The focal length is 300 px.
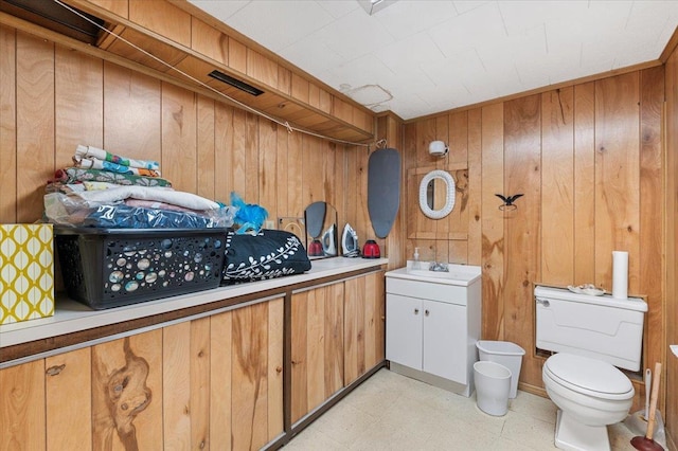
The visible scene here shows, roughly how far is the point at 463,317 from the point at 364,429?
99 centimetres

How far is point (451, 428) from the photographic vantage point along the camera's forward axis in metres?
1.86

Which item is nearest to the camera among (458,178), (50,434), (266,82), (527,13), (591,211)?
(50,434)

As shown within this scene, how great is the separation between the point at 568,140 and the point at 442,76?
1.03 metres

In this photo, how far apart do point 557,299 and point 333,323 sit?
154 centimetres

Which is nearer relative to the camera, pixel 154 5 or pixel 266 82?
pixel 154 5

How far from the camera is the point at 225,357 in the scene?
4.54ft

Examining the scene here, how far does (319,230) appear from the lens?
2598mm

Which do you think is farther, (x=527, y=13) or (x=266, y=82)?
(x=266, y=82)

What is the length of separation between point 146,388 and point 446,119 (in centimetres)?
275

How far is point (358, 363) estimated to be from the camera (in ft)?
7.50

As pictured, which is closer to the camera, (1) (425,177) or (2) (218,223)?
(2) (218,223)

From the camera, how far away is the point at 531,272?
89.3 inches

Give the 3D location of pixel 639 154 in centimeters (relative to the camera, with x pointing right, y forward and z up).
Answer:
(191, 191, 46)

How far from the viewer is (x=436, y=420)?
6.31 feet

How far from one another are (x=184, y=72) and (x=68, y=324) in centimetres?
124

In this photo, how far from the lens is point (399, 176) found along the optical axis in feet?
8.72

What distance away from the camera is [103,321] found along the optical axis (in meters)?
0.99

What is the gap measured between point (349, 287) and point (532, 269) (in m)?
1.40

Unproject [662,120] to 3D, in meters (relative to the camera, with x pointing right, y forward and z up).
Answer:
(1.98, 1.83, 0.64)

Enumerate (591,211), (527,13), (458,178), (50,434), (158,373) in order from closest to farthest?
1. (50,434)
2. (158,373)
3. (527,13)
4. (591,211)
5. (458,178)

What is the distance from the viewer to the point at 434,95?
7.53ft

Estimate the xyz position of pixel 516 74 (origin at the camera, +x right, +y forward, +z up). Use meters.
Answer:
(1.17, 1.98, 1.00)
